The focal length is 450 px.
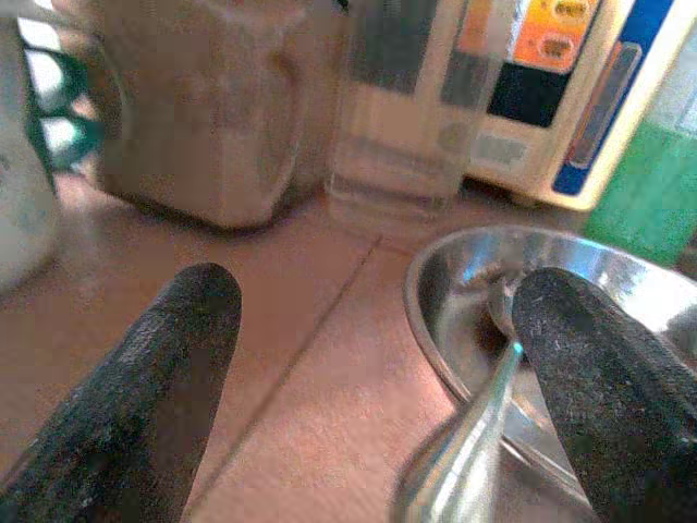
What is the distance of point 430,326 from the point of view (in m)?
0.18

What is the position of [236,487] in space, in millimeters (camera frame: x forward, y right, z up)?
(126, -33, -66)

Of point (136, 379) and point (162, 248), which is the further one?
point (162, 248)

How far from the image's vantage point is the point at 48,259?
0.18 m

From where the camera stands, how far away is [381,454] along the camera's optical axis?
13.9 cm

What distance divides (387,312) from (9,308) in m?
0.15

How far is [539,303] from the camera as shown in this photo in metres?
0.09

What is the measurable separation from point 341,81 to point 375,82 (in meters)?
0.02

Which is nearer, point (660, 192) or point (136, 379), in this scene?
point (136, 379)

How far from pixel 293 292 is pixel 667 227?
0.23 m

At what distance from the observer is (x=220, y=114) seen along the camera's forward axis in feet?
0.62

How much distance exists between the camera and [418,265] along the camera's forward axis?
18.7 cm

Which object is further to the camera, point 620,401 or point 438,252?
point 438,252

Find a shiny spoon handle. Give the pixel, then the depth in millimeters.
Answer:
[471,441], 131 millimeters

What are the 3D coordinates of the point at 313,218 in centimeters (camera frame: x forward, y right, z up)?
(26.5, -2.3, 2.5)

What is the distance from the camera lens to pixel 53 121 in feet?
0.55

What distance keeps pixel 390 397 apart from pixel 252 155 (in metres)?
0.12

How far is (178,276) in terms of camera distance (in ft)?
0.30
